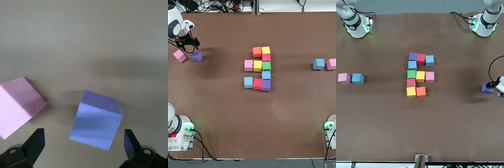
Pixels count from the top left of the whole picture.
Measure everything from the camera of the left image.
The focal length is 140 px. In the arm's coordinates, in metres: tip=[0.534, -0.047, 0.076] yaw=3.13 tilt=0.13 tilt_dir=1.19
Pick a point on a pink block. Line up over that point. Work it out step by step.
Pink block: pixel (9, 105)
Spot straight below the gripper: (86, 127)
Offset right in the picture ≈ -0.104 m
Offset up in the picture ≈ 0.032 m
Picture right, in the arm's axes = (cos(yaw), sin(yaw)) = (cos(3.13), sin(3.13)) = (-1.000, 0.012)
Picture up, in the arm's axes = (-sin(yaw), cos(yaw)) = (-0.012, -1.000)
Move = offset right * picture right + offset up * picture up = -0.104 * (-1.000, 0.012) + 0.032 * (-0.012, -1.000) = (0.104, -0.033) m
Target = tip + move = (0.534, -0.047) + (0.104, -0.033) = (0.638, -0.080) m
Distance to move = sqrt(0.104^2 + (-0.033)^2) = 0.109 m
Lined up to begin with (within 0.02 m)? 0.109 >= 0.02, so no
